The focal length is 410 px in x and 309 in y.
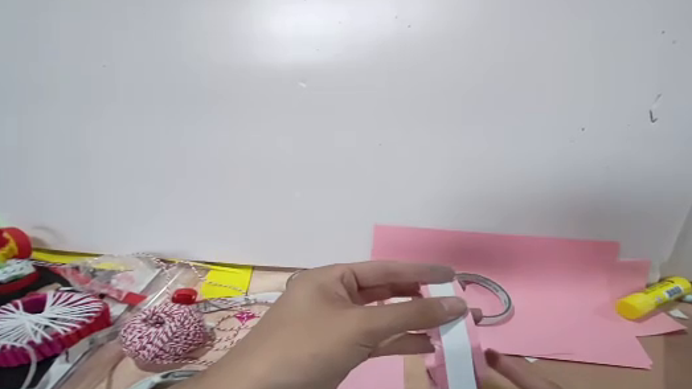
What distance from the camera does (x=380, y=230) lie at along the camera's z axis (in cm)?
52.4

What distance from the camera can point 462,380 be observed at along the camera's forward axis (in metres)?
0.22

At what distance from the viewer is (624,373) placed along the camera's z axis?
0.38 meters

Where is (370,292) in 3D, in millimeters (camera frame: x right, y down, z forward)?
(17, 85, 271)

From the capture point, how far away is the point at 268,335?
0.20 m

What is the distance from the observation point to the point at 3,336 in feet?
1.37

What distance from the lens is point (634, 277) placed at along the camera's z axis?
0.48 meters

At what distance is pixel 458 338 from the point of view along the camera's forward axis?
22.2 centimetres

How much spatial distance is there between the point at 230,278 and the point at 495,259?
0.34 m

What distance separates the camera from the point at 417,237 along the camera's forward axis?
52.0cm

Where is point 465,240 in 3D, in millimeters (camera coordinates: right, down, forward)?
(155, 79, 516)

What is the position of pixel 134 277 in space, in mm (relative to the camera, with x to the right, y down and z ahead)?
(-254, 134, 532)

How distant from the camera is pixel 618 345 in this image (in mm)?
410
